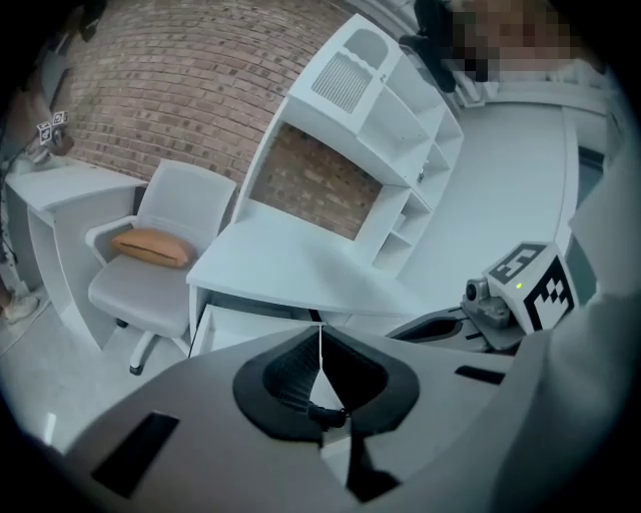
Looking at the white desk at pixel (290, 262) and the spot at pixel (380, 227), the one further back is the spot at pixel (380, 227).
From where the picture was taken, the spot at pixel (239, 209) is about 524 mm away.
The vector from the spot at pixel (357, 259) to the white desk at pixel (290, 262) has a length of 565 mm.
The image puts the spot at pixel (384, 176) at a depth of 759 mm.
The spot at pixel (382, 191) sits 883 mm from the camera.
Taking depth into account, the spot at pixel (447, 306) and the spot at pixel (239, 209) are 1334 mm apart.
